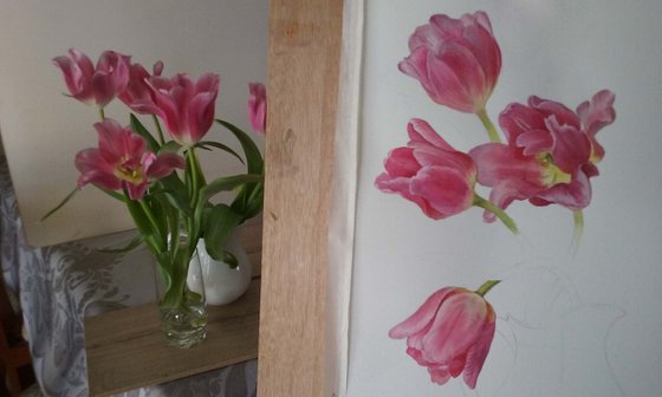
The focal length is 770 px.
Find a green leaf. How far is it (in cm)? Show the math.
Position in the image: (214, 190)
Opposite edges: (193, 217), (250, 174)
Apparent size = sqrt((250 - 193)^2 + (217 - 174)^2) = 71 px
Actual size: about 9.7 cm
Depth = focal length * actual size / apparent size = 770 * 9.7 / 71 = 105.2 cm
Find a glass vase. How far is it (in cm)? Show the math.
Position in the image: (181, 298)
Opposite edges: (182, 239), (186, 347)
Apparent size = sqrt((186 - 182)^2 + (347 - 239)^2) = 108 px
Actual size: about 15.3 cm
Depth = focal length * actual size / apparent size = 770 * 15.3 / 108 = 109.1 cm
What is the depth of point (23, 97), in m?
1.368
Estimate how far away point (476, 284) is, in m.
0.792
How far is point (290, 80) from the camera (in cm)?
70.7
